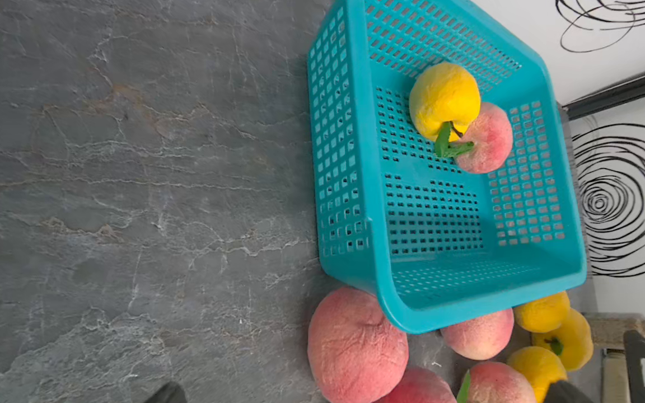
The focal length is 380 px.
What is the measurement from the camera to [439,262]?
0.386 meters

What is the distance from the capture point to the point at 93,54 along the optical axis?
24.1 cm

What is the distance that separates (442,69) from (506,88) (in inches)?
5.88

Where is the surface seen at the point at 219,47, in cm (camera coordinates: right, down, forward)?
(-7.6, -11.0, 29.3)

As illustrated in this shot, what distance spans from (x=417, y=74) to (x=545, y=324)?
0.319 meters

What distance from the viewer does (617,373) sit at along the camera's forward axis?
2.062ft

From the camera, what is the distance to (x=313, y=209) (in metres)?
0.319

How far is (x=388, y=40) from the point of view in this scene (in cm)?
35.4

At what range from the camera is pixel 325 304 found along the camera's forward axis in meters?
0.279

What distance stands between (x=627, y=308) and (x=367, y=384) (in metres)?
0.748

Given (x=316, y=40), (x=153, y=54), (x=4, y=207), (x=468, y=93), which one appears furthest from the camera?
(x=468, y=93)

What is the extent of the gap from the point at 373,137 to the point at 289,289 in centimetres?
13.2

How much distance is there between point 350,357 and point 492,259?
26.3 centimetres

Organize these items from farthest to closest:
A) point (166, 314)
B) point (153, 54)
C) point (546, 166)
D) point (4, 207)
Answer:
point (546, 166), point (153, 54), point (166, 314), point (4, 207)

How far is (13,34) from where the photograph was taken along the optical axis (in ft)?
0.722

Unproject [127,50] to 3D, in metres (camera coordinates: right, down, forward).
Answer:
(-0.123, -0.092, 0.254)

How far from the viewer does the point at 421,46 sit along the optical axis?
0.368 m

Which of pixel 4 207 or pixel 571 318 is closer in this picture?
pixel 4 207

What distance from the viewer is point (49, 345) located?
8.21 inches

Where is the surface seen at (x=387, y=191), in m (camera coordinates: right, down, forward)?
(0.068, -0.009, 0.374)

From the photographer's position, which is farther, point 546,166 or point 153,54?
point 546,166

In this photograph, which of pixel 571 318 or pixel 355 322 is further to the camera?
pixel 571 318

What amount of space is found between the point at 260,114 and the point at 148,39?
87 mm
